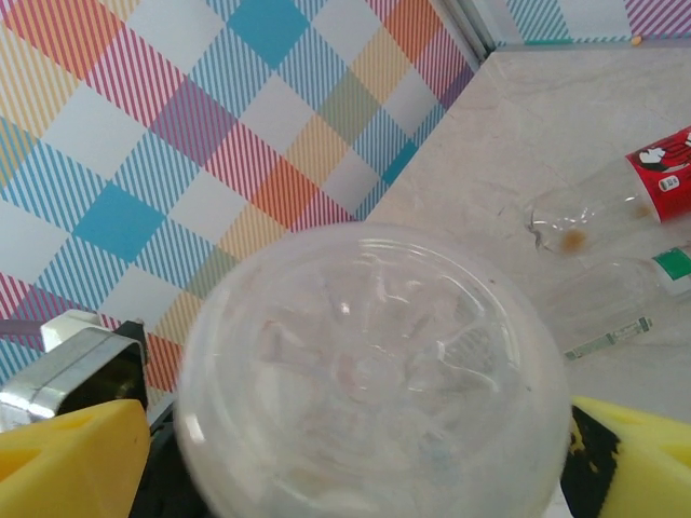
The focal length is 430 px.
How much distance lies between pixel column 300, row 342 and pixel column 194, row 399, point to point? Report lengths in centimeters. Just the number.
2.9
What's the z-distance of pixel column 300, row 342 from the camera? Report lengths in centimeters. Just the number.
11.0
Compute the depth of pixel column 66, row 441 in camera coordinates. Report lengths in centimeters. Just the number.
7.1
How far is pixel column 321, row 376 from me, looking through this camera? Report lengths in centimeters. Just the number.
10.5
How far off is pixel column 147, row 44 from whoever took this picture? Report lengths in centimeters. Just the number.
52.3
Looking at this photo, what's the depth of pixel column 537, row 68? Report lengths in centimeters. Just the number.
61.7
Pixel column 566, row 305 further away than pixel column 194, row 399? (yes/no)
Yes.
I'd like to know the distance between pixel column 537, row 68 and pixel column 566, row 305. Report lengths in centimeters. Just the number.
38.5
